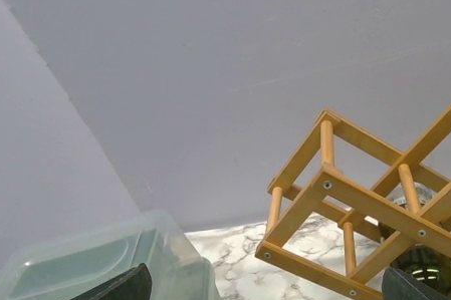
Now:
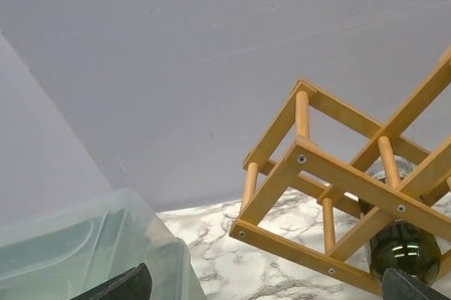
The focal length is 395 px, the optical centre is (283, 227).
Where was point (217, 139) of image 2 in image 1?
[241, 164]
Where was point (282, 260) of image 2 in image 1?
[304, 281]
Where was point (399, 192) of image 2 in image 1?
[419, 217]
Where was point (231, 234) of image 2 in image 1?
[257, 255]
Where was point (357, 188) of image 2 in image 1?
[378, 212]
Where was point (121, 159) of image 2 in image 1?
[148, 181]
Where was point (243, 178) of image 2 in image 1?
[265, 201]
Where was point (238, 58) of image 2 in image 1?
[264, 88]
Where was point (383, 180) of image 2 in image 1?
[403, 205]
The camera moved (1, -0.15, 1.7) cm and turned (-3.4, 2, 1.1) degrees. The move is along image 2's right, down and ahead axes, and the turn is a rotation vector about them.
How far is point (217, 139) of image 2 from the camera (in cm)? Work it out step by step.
Same point in image 1: (241, 164)
Lens distortion: small
With the camera's turn undone = (241, 164) rotated by (3.4, -2, -1.1) degrees = (225, 140)
Parallax in x = 225 - 217 = 8 px, too small to triangulate
Depth by eye ~ 63.0 cm
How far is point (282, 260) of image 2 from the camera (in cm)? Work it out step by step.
Same point in image 1: (304, 281)
Lens distortion: small
With the camera's turn undone = (304, 281) rotated by (3.4, -2, -1.1) degrees = (291, 257)
Parallax in x = 291 - 282 = 9 px, too small to triangulate
Depth by eye ~ 56.4 cm
